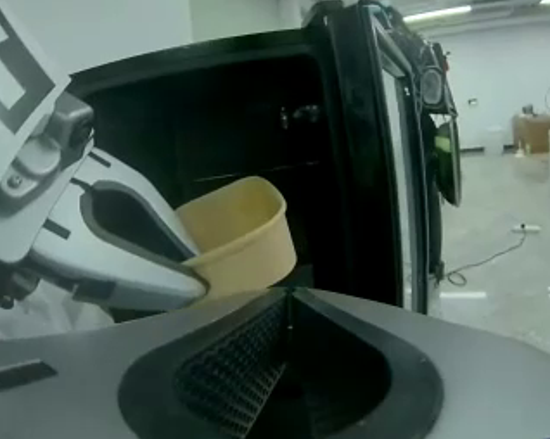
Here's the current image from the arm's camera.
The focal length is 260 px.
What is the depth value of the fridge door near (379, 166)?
25.4cm, roughly.

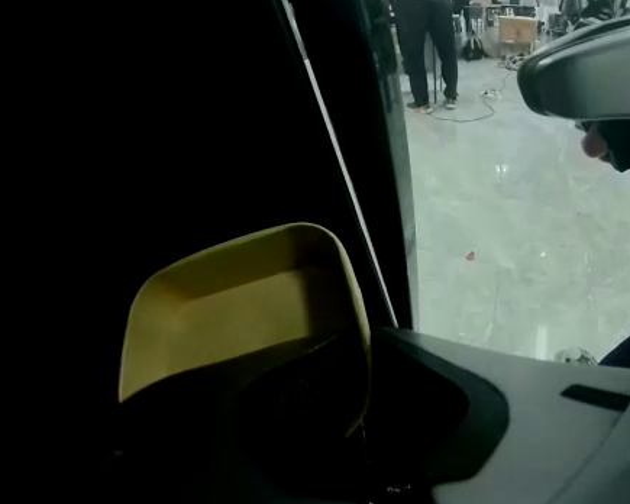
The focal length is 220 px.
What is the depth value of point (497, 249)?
64.1cm, roughly.

